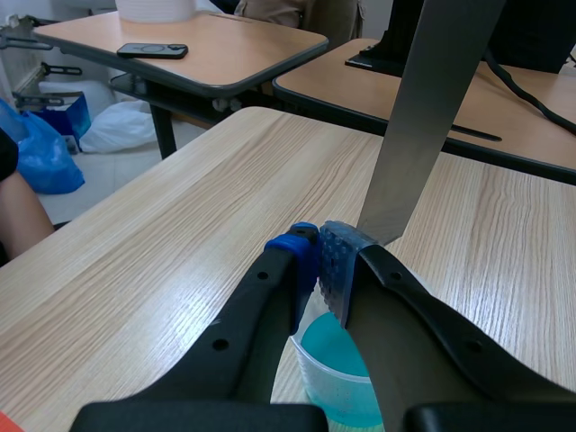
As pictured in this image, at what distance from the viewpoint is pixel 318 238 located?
11.2cm

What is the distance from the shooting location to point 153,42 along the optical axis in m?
1.060

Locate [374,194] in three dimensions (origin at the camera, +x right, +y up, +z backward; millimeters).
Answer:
(38, 13, -160)

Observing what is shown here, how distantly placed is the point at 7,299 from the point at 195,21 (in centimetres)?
124.5

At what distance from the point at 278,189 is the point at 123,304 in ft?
0.738

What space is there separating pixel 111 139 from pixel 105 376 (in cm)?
196.6

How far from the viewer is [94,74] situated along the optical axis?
226.2 cm

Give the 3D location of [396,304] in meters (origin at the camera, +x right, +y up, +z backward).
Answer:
(0.023, -0.018, -0.078)

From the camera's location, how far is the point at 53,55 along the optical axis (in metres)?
2.158

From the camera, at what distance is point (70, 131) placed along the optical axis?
1890mm

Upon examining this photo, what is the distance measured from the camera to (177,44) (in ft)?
3.188

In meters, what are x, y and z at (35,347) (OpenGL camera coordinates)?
(-0.209, -0.102, -0.286)

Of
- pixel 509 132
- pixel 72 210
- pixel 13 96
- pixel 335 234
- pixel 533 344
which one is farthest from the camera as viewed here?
pixel 13 96

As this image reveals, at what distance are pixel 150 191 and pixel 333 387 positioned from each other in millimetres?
340

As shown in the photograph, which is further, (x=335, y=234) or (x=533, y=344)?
(x=533, y=344)

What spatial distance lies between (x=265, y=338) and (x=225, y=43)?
116.5cm

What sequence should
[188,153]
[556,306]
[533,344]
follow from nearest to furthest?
[533,344] < [556,306] < [188,153]

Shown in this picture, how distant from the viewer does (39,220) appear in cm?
52.5

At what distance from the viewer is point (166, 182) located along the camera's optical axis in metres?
0.460

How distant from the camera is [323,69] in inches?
32.21

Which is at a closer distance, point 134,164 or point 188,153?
point 188,153

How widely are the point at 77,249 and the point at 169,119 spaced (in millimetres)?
1196

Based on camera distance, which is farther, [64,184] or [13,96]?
[13,96]
